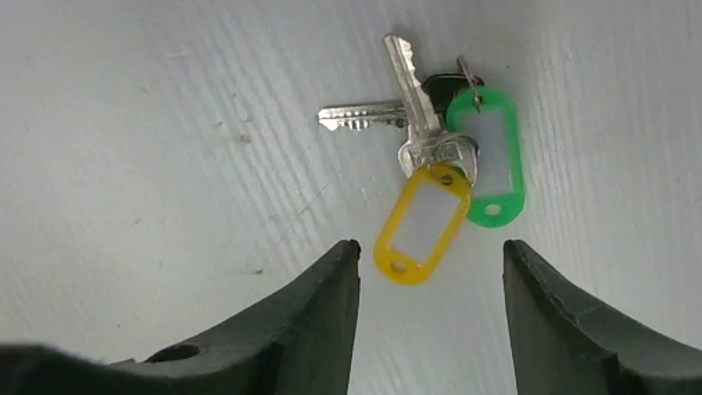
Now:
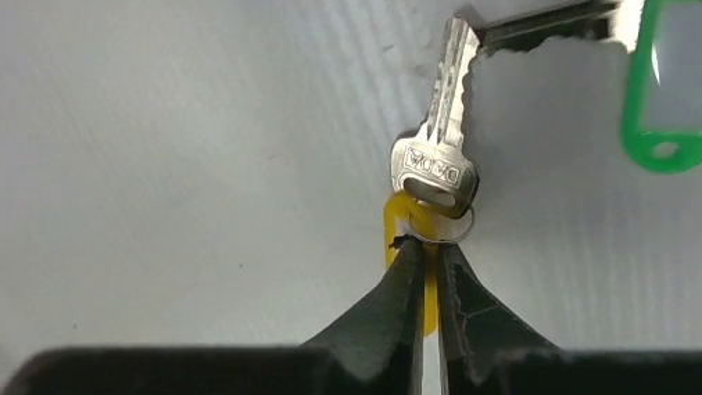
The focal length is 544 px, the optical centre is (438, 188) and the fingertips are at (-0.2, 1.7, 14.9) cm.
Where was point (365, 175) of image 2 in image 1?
[213, 223]
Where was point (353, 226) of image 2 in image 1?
[208, 268]
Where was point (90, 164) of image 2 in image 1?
out of view
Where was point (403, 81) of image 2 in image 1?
[232, 147]
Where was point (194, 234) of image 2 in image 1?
[72, 301]
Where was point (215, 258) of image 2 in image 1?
[93, 320]
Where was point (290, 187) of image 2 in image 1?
[153, 243]
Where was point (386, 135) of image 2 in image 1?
[225, 189]
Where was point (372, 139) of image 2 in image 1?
[215, 194]
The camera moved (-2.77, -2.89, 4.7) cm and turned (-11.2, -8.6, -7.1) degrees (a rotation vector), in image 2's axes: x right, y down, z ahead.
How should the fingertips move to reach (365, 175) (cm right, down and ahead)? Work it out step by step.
Match in image 1: (213, 223)
Lens distortion: small
Corrected for the turn = (213, 223) rotated by (11.2, 8.6, 7.1) degrees = (306, 95)
Shift in y = 95 − 175 = -80 px
Pixels from centre = 95 − 188 = -93 px
Depth = (focal length × move down − pixels from centre × move ahead) ÷ shift = (544 × (-2.89) − (-93) × 4.7) ÷ (-80) = (-1572.16 − (-437.1)) ÷ (-80) = -1135.06 ÷ (-80) = 14.2 cm
Right of the camera = (x − centre x) × depth ÷ focal length = (365 − 438) × 14.2 ÷ 544 = -1.9 cm
Down from the camera = (y − centre y) × depth ÷ focal length = (175 − 188) × 14.2 ÷ 544 = -0.3 cm
Offset = (right, down, depth) − fingertips = (-1.9, -0.3, 14.2) − (-0.2, 1.7, 14.9) = (-1.7, -2.0, -0.7) cm
Between the fingers? no
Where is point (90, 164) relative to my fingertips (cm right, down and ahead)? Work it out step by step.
Match in image 1: out of view, so can't triangulate
Estimated depth ≈ 16.6 cm
Right of the camera = (x − centre x) × depth ÷ focal length = (90 − 438) × 16.6 ÷ 544 = -10.6 cm
Down from the camera = (y − centre y) × depth ÷ focal length = (164 − 188) × 16.6 ÷ 544 = -0.7 cm
Offset = (right, down, depth) − fingertips = (-10.6, -0.7, 16.6) − (-0.2, 1.7, 14.9) = (-10.4, -2.4, 1.7) cm
Between the fingers? no
